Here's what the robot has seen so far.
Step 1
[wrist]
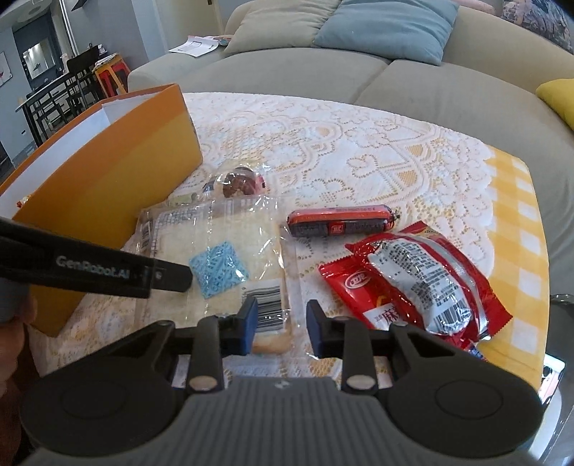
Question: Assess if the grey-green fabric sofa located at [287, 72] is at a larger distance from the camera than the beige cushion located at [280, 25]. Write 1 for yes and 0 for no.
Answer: 0

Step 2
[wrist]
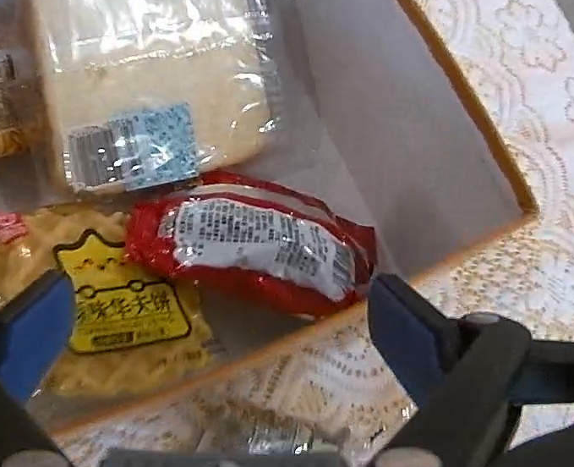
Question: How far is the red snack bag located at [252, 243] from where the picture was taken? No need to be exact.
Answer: 257 millimetres

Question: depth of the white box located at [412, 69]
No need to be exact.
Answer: 269 millimetres

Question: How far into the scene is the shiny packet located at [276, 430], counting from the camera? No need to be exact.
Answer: 274 millimetres

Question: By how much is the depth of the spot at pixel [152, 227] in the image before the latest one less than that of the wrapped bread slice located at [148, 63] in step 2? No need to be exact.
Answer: 40 millimetres

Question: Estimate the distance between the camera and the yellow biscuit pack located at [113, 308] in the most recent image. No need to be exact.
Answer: 234 millimetres

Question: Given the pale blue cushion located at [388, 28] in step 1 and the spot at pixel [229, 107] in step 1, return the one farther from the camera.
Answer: The pale blue cushion located at [388, 28] in step 1

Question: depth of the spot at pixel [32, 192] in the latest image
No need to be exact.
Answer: 276 millimetres

